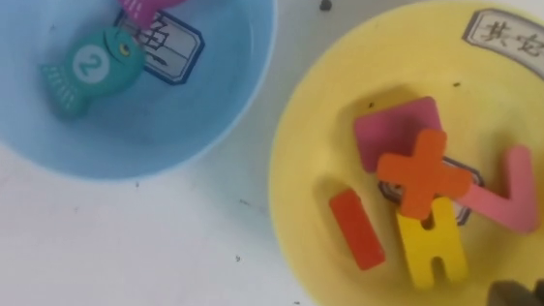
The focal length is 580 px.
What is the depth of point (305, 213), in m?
0.236
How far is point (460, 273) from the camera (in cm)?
23.4
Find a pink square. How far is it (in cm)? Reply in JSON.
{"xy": [387, 129], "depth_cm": 23.1}
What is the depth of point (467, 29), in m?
0.204
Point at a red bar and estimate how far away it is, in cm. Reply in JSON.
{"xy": [356, 229], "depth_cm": 24.0}
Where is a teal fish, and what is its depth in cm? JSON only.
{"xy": [89, 63], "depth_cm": 24.2}
